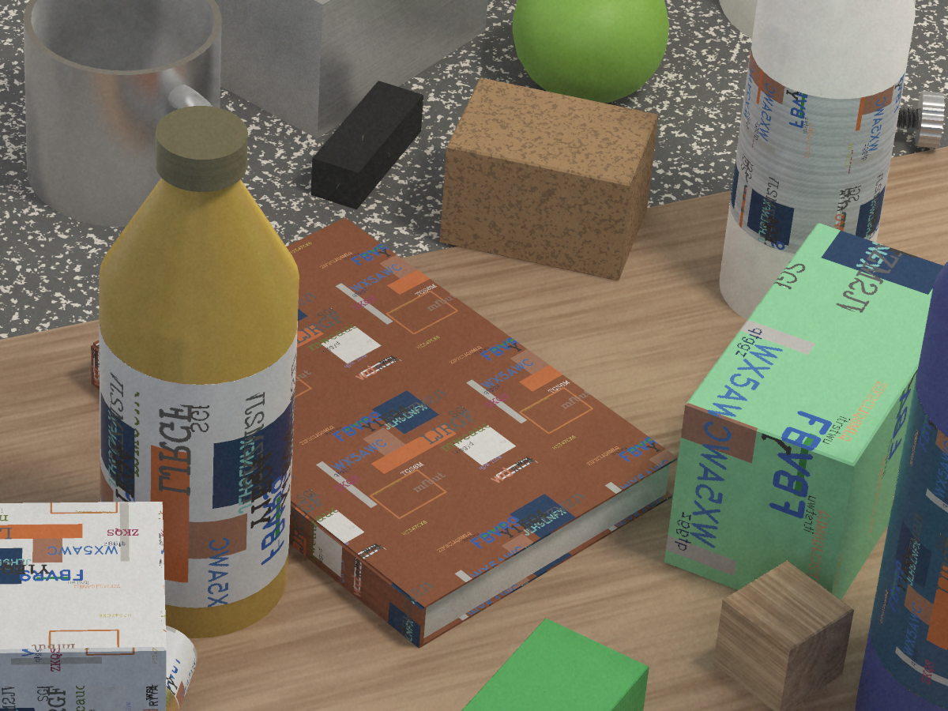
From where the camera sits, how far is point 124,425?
3.892 ft

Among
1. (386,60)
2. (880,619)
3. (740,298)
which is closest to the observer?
(880,619)

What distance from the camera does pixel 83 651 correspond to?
3.294 ft

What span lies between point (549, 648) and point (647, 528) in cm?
10.3

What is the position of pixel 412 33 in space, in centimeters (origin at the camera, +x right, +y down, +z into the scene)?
(-2.6, -13.8, 149.9)

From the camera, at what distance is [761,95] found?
1.336 metres

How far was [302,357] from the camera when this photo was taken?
52.38 inches

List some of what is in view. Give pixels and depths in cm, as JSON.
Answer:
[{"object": "book", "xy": [440, 444], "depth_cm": 129.6}, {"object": "box", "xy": [804, 419], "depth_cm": 123.1}]

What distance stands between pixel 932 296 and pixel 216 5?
1.349ft

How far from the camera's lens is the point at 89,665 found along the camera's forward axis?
1008 millimetres

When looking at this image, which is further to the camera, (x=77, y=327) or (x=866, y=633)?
(x=77, y=327)

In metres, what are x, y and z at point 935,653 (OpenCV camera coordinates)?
(0.154, 0.099, 1.165)

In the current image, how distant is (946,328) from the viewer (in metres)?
1.099

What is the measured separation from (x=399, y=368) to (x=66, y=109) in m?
0.179

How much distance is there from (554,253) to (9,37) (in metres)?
0.276

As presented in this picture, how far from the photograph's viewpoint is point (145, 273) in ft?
3.777

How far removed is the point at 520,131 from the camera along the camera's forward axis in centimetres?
140.3

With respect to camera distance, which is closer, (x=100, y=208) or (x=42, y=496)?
(x=42, y=496)
